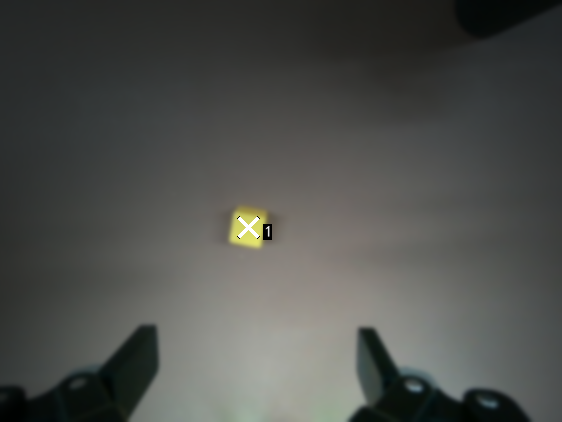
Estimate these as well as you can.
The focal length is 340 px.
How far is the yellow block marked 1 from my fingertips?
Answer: The fingertips are 36.1 cm from the yellow block marked 1.
